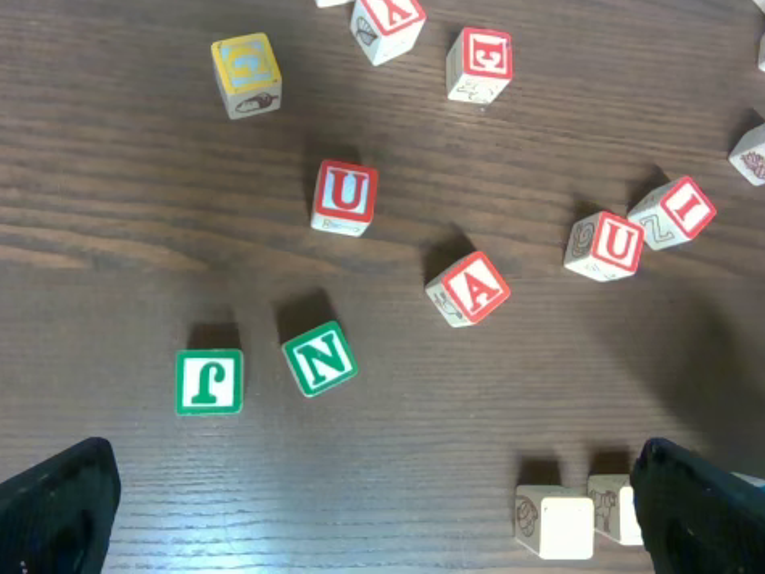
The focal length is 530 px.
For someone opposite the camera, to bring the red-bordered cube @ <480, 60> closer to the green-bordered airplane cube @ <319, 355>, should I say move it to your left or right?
right
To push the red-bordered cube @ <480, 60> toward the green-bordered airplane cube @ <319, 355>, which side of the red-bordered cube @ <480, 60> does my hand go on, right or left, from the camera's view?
right
